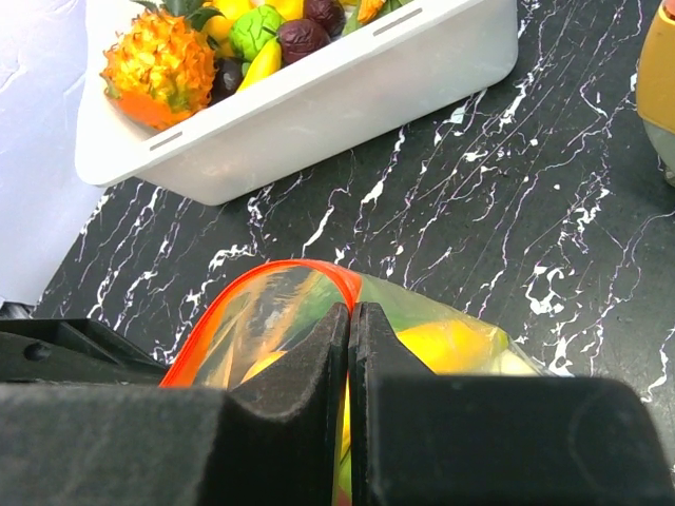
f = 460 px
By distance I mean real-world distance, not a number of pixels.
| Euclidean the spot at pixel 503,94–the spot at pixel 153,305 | 44.3 cm |
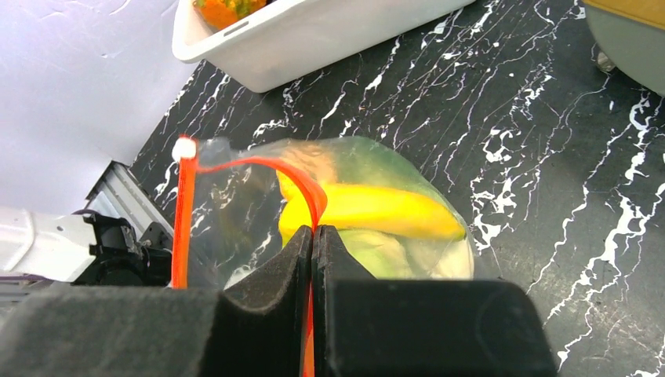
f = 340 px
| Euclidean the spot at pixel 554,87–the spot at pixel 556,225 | 15.3 cm |
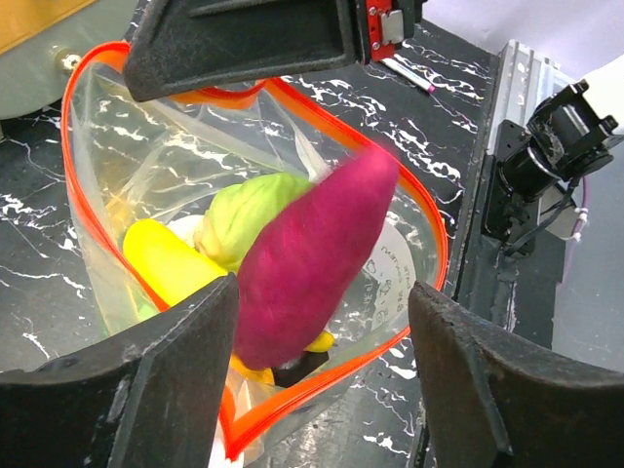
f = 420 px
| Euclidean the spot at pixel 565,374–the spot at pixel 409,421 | 33.8 cm |
